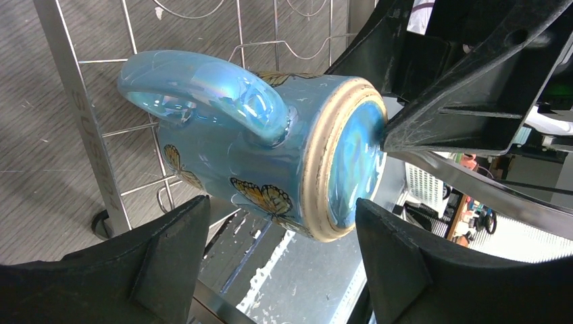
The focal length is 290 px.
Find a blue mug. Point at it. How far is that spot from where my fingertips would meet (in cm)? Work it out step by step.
Where the fingertips would meet: at (281, 198), depth ≈ 14.9 cm
Blue mug: at (269, 134), depth ≈ 11.3 cm
Forward = object depth − fingertip depth = 11.3 − 14.9 = -3.6 cm
Right of the fingertips ≈ -0.4 cm
Down from the fingertips ≈ -2.9 cm
Distance = √(forward² + right² + down²) = √((-3.6)² + (-0.4)² + (-2.9)²) = 4.6 cm
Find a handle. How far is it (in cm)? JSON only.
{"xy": [171, 81], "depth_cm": 10.0}
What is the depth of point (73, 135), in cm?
18.9
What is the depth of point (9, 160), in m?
0.168
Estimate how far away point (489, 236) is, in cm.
304.3
